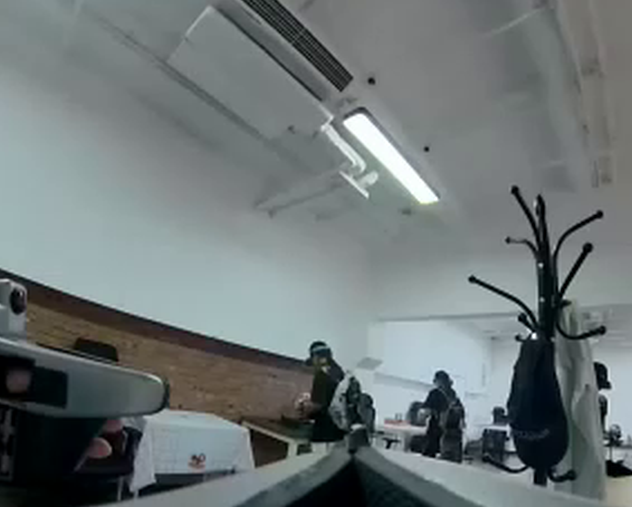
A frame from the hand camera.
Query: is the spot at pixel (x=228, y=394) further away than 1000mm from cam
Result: Yep.
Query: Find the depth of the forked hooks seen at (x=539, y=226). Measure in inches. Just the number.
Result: 31.7
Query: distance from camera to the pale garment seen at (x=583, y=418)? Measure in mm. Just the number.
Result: 632
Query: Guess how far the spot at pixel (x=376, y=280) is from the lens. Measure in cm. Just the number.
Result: 455.4
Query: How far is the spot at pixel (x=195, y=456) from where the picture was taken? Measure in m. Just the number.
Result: 2.112
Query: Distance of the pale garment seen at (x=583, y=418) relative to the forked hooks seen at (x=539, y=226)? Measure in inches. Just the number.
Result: 20.6
